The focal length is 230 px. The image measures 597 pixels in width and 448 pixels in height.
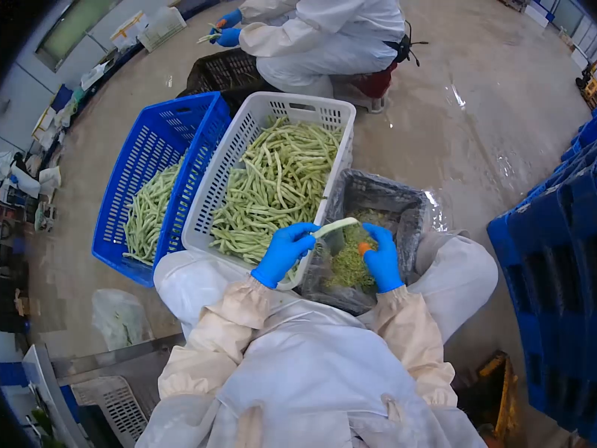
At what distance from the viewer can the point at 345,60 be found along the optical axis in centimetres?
58.3

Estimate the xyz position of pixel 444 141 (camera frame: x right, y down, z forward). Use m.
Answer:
(0.603, -0.361, 0.778)

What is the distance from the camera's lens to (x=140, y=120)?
0.730m

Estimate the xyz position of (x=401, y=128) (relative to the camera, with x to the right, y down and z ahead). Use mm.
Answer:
(422, -409, 840)

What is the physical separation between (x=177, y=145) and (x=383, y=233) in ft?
3.349

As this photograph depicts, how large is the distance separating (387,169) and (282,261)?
0.649 meters

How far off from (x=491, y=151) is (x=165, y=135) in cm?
146.1

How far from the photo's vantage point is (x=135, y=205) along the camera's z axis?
2.481 ft

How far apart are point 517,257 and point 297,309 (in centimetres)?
74.2

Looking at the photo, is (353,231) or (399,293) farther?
(353,231)

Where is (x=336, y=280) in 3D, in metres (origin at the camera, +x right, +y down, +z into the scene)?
(0.124, 0.188, 0.740)

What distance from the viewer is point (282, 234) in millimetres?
405

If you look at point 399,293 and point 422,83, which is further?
point 422,83

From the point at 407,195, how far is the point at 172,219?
2.247 ft

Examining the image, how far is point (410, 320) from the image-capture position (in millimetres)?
340

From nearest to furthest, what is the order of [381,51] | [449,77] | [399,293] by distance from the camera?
[399,293]
[381,51]
[449,77]

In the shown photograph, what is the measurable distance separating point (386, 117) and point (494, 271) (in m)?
0.767

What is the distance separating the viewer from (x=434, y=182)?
0.778 m

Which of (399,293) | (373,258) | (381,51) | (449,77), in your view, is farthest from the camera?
(449,77)

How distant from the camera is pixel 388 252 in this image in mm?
405

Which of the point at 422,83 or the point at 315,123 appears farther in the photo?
the point at 422,83

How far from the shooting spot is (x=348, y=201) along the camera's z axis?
766 millimetres

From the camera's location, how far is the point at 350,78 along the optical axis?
754mm
